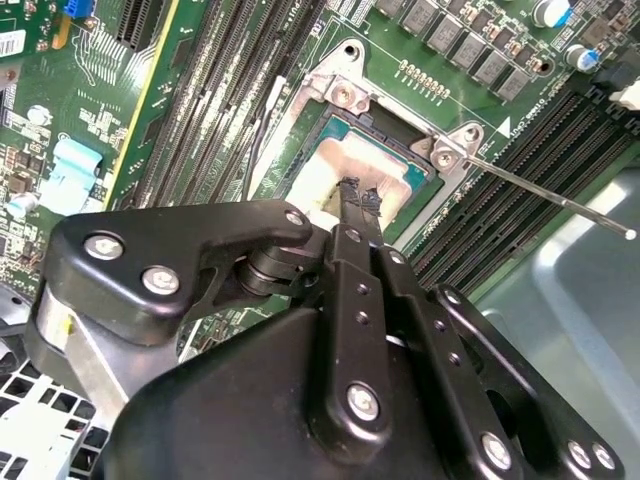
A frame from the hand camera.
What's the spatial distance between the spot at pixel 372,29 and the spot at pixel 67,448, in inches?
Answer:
roughly 10.5 in
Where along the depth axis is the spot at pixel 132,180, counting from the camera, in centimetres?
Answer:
roughly 15.3 cm
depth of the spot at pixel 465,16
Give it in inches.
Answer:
roughly 5.1 in
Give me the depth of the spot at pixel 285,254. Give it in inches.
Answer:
roughly 4.2 in
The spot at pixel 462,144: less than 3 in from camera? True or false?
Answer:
false
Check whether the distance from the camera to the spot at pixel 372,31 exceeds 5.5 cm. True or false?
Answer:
true
